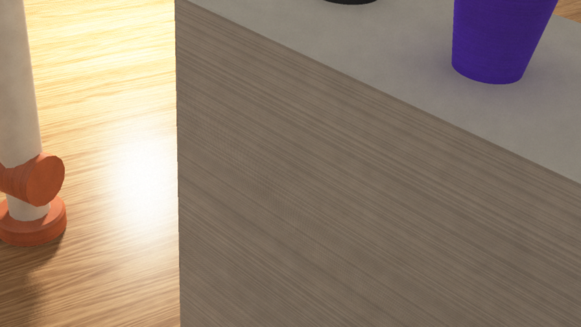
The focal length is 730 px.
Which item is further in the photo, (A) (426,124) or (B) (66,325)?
(B) (66,325)

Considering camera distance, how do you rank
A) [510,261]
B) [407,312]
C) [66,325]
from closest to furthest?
[510,261]
[407,312]
[66,325]

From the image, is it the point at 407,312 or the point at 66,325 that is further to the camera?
the point at 66,325

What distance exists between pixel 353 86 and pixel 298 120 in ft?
0.241

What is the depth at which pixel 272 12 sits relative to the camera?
0.644 metres

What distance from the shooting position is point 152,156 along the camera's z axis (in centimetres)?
132.6

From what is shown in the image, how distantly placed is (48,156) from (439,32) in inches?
25.48

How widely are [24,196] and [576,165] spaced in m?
0.808

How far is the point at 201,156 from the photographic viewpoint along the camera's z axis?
0.732 m

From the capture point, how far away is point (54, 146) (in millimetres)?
1330

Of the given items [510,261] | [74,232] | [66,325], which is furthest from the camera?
[74,232]

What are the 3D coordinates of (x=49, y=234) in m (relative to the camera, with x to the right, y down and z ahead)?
(-0.365, 0.108, 1.105)

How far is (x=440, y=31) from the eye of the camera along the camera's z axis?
2.089 ft

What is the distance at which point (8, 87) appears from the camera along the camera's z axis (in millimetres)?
974

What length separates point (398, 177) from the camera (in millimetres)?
559

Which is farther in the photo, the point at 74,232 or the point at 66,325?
the point at 74,232

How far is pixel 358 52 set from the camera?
0.589 meters

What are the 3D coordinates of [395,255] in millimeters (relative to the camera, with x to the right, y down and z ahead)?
(85, 75, 594)

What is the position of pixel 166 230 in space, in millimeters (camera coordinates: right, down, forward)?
(-197, 105, 1158)

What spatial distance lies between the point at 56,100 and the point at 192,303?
757 millimetres

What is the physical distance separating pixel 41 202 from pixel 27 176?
0.056m

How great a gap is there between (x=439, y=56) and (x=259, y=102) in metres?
0.159

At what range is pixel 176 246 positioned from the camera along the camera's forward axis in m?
1.128
